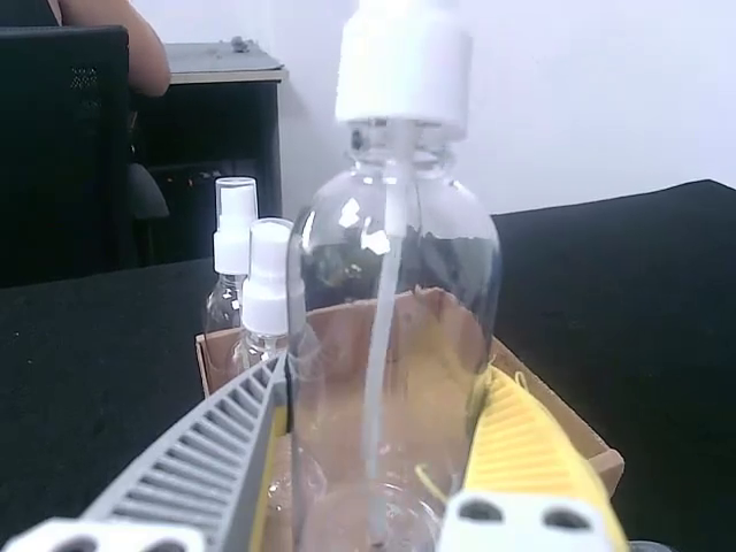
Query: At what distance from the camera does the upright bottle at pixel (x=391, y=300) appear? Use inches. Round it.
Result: 4
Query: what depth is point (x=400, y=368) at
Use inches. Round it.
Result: 4
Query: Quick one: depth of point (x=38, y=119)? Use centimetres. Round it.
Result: 61
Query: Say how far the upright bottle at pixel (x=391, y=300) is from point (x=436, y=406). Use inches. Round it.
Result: 1
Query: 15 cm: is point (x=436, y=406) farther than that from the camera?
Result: no
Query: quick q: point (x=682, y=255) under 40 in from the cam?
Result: yes
